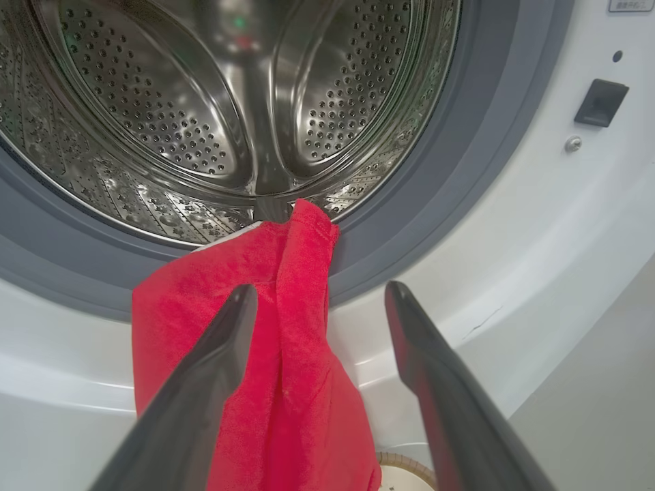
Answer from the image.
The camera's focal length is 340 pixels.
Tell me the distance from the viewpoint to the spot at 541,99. I'd estimate 16.7 cm.
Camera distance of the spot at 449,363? 7.0 cm or so.
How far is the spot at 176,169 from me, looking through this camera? 50.0 cm.
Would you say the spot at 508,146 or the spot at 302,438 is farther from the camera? The spot at 302,438 is the more distant one.
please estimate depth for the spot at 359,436 25.7 cm.
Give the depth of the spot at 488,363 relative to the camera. 27.6 cm from the camera.
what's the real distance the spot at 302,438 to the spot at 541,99 Best guess: 24.2 cm.
